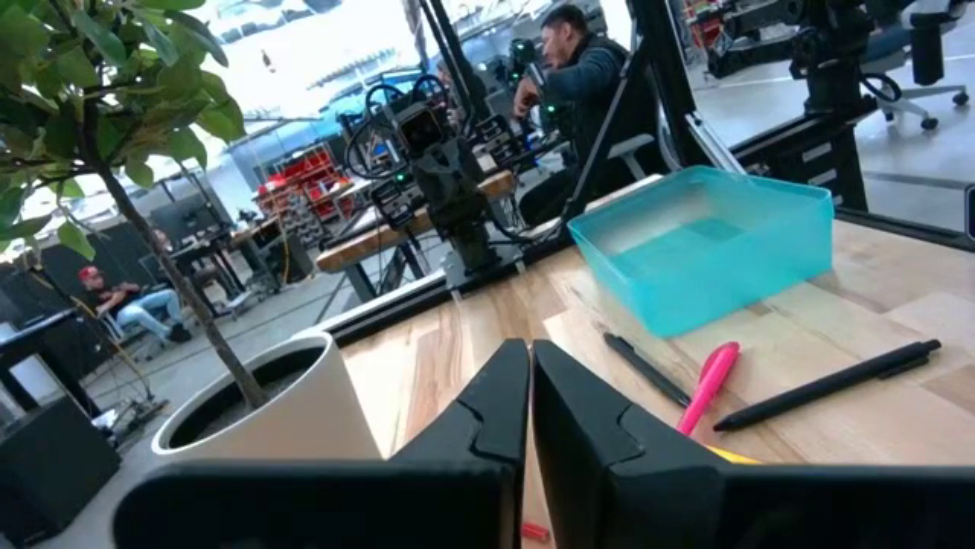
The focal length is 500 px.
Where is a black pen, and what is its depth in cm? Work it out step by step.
Location: (888, 365)
Edges: (716, 429), (941, 345)
Span in pixels = sqrt((941 - 716)**2 + (429 - 345)**2) = 240 px
Real span ~ 14.6 cm
Depth = focal length * real span / span in pixels = 500 * 14.6 / 240 = 30.4 cm
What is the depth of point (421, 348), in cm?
64.5
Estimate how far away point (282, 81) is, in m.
4.44
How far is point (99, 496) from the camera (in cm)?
306.7
